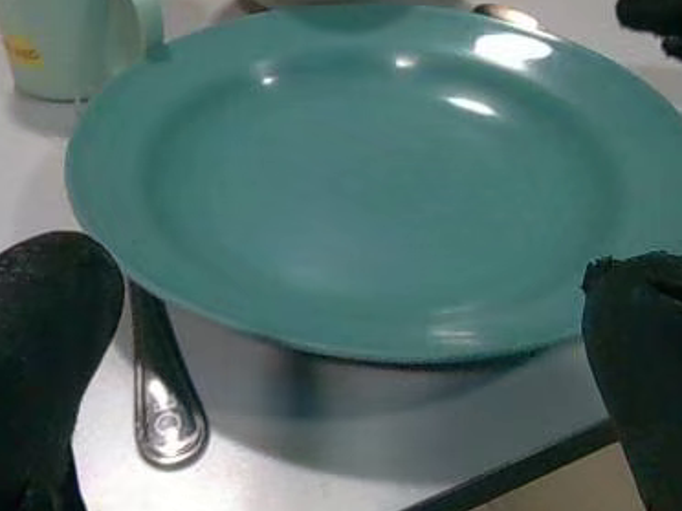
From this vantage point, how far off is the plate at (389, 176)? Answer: The plate at (389, 176) sits about 30.3cm away.
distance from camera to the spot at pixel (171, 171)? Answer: It's roughly 29.0cm from the lens.
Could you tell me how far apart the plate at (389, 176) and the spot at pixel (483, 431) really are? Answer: ~11.4cm
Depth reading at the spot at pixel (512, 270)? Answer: It's about 26.3cm away.
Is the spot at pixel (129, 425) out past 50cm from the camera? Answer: No.
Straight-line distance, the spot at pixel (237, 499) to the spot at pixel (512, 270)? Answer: My estimate is 12.1cm.
